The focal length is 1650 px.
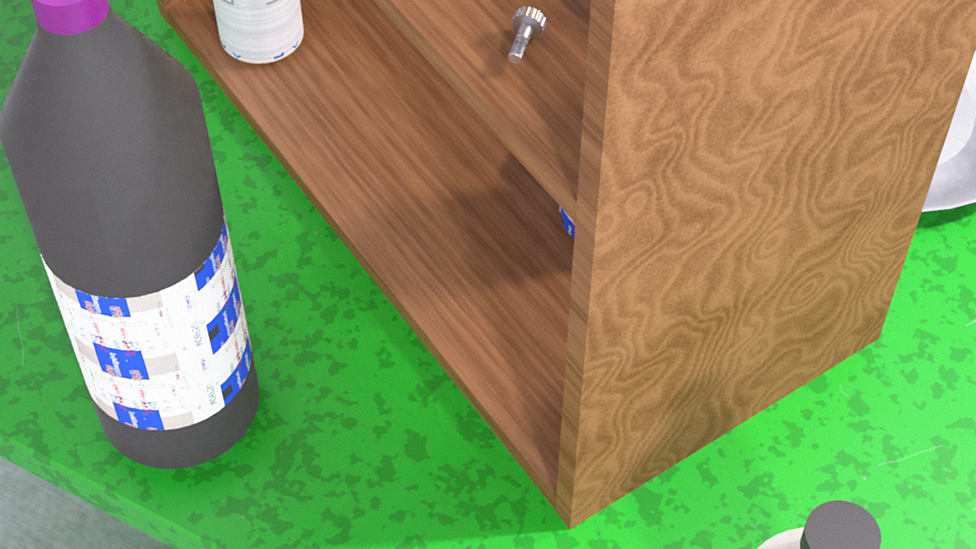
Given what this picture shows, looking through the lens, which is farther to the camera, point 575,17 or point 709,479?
point 709,479

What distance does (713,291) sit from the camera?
76.3 centimetres

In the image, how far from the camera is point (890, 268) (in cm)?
87.1

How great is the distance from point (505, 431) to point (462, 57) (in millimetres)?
246

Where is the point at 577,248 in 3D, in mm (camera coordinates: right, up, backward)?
(37, 11, -684)

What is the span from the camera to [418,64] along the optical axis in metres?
1.044

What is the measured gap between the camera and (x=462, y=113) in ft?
3.341

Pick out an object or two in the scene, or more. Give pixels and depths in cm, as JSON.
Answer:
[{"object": "bolt", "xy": [525, 30], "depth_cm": 70.8}]

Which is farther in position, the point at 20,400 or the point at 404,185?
the point at 404,185

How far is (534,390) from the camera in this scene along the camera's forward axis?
89.7cm

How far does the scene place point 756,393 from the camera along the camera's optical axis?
0.881 metres

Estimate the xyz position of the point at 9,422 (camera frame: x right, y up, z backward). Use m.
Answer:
(-0.261, -0.081, -0.899)

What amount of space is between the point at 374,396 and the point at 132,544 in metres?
0.719

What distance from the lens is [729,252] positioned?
745 millimetres

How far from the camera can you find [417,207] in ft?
3.195

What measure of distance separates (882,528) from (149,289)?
0.396 metres

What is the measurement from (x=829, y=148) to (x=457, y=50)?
17.0cm

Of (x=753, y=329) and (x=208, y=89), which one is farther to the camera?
(x=208, y=89)
